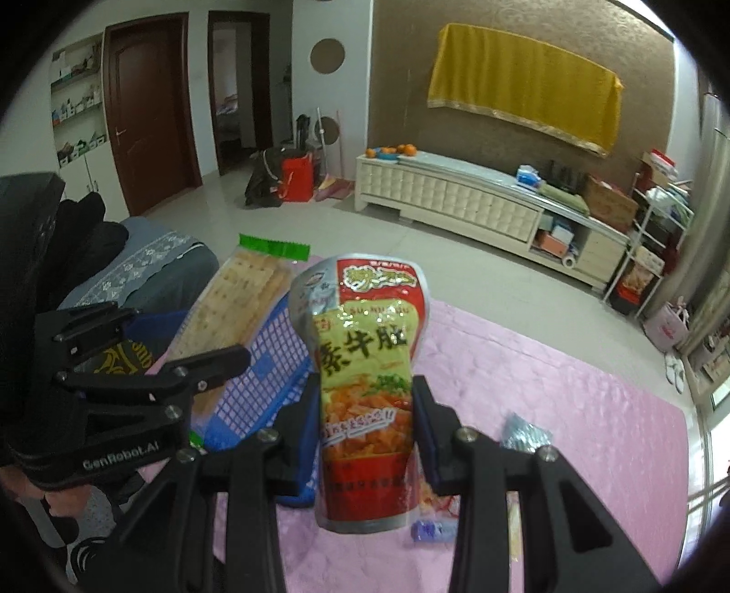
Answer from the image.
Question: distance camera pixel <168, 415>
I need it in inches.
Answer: roughly 3.2 inches

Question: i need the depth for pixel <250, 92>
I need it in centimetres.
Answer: roughly 254.5 centimetres

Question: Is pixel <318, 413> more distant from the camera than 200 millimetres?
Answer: no

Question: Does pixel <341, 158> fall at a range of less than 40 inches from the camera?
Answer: no

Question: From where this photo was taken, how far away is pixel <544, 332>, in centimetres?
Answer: roughly 108.7 centimetres

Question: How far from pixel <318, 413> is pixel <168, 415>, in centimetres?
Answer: roughly 6.0 centimetres

